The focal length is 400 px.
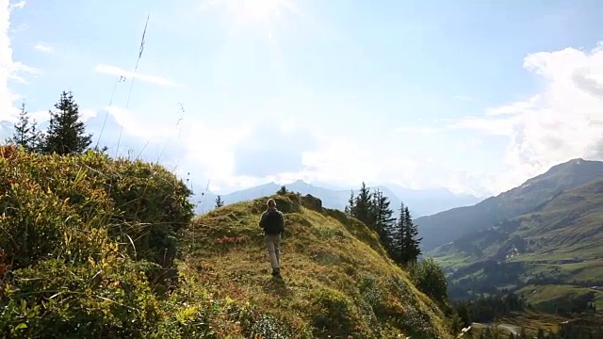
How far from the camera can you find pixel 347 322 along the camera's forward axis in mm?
14875

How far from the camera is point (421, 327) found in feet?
69.7

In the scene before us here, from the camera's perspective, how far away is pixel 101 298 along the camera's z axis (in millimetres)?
4176

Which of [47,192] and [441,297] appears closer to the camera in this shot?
[47,192]

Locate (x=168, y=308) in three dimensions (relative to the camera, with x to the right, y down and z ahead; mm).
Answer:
(-1854, 1933, 5613)

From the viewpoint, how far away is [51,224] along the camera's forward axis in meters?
4.88

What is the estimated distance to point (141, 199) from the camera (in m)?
7.66

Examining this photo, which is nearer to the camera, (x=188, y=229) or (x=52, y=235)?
(x=52, y=235)

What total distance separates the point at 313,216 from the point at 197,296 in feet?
95.6

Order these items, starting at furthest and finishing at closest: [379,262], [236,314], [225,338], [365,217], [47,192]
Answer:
[365,217] → [379,262] → [236,314] → [225,338] → [47,192]

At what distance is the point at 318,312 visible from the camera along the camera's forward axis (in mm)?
14406

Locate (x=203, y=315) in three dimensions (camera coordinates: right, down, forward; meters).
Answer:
(-1.54, 2.32, 6.39)

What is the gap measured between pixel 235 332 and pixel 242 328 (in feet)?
6.05

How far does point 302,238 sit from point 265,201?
804 centimetres

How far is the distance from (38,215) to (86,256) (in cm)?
77

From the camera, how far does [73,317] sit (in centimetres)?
388

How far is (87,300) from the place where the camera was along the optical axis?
13.3 ft

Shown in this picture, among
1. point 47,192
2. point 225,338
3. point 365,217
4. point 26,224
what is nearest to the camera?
point 26,224

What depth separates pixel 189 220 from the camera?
9406 mm

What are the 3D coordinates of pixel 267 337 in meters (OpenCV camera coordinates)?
(-0.90, 4.40, 10.56)

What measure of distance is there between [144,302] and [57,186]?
2.74 meters

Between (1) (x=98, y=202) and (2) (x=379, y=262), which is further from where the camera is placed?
(2) (x=379, y=262)

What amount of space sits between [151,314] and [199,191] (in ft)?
18.1
